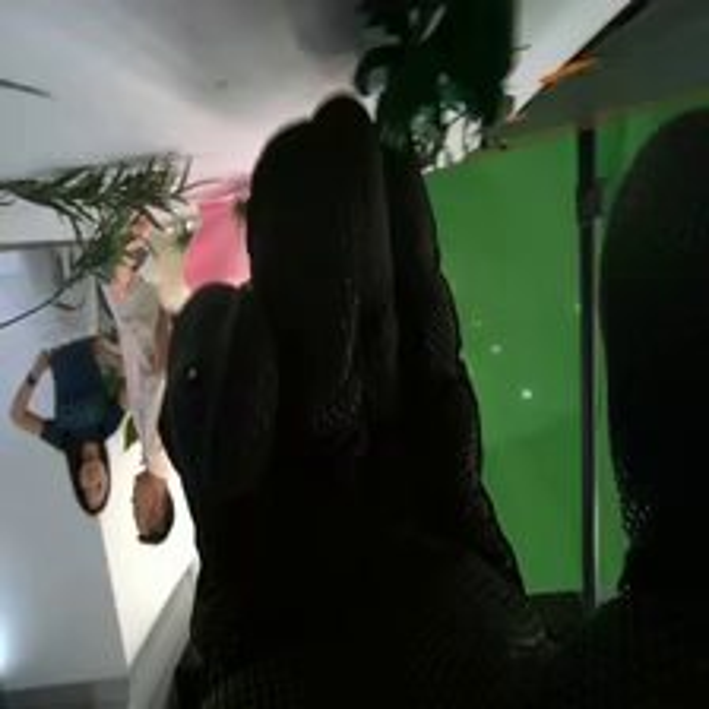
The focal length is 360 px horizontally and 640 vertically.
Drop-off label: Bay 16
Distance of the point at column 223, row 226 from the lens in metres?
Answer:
0.224 meters.
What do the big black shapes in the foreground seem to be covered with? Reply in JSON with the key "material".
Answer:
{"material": "mesh fabric"}
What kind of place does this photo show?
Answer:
It shows an indoor room with pale walls, seen upside down.
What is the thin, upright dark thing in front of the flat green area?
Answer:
It is a pole, which looks like part of a stand.
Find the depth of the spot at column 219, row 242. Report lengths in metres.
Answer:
0.222 meters.
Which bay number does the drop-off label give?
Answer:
The label gives bay 16.
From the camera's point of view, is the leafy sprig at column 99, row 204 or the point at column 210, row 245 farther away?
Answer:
The point at column 210, row 245.
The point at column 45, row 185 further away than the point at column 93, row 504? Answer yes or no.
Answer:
No.
